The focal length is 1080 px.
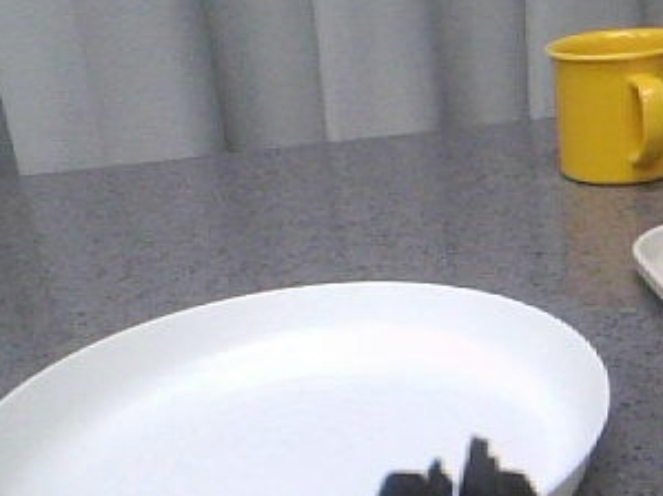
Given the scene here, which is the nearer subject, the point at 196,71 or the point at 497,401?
the point at 497,401

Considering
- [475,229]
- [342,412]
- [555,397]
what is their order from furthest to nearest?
[475,229], [342,412], [555,397]

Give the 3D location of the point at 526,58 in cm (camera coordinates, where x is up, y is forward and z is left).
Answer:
(12.8, 73.0, -13.1)

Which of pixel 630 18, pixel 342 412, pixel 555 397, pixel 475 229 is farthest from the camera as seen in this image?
pixel 630 18

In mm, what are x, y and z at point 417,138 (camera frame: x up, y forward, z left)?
(72, 717, -57)

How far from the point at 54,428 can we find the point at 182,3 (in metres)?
0.41

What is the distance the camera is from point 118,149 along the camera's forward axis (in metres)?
0.73

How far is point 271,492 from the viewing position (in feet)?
1.03

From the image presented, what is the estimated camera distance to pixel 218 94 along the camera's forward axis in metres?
0.74

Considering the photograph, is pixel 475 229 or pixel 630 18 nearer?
pixel 475 229

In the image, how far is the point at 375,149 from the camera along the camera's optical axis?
70.3 cm

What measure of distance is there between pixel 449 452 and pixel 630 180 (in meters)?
0.28

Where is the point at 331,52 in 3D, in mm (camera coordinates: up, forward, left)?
(127, 721, -1)

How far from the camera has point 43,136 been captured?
731 millimetres

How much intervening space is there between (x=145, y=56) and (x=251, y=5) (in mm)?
75

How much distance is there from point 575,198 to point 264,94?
0.881 feet

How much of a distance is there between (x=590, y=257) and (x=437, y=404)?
0.14m

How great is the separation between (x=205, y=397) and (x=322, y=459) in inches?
2.69

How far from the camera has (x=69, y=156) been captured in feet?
2.41

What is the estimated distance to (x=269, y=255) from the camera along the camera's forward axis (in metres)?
0.53

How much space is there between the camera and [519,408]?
339mm

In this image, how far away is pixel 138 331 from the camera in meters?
0.40

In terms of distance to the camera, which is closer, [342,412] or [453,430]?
[453,430]
